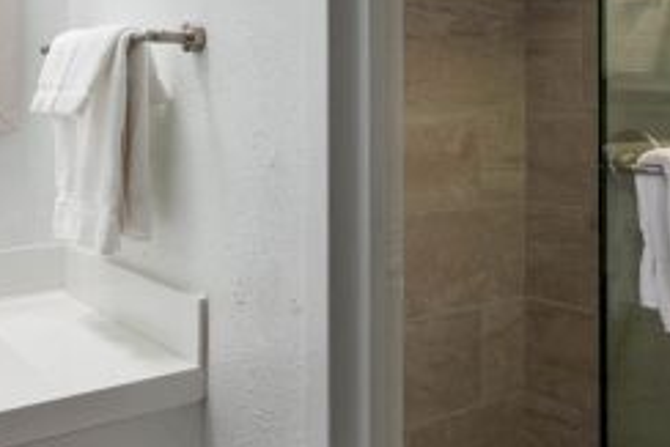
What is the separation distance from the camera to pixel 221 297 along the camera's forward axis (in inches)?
45.2

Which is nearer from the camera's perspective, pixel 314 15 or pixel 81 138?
pixel 314 15

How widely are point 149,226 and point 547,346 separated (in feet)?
4.65

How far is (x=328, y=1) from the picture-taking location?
899 millimetres

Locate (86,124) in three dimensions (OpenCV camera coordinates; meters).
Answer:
(-0.39, -0.16, 1.19)

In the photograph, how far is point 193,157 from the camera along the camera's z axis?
1.18 meters

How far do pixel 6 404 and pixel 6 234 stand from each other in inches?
23.1

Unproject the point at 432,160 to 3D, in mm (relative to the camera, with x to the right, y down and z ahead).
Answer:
(245, -170, 2062)

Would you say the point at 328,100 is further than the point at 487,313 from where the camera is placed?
No

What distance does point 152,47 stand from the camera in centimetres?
125

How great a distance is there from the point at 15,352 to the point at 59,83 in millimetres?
432

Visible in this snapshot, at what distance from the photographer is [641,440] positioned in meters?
1.74

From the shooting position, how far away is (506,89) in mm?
2198

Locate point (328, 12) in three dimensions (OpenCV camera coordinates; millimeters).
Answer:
(-11, -248, 901)

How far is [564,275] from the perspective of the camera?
2.21 metres

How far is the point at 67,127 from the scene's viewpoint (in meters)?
1.27

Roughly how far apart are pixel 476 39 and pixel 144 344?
129 cm

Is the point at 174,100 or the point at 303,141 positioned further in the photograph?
the point at 174,100

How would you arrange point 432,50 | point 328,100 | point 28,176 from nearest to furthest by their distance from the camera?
point 328,100, point 28,176, point 432,50

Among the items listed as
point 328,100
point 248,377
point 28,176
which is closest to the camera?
point 328,100

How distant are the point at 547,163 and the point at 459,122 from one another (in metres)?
0.29

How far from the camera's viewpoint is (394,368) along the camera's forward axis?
989mm

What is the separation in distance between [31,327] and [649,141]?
4.07ft
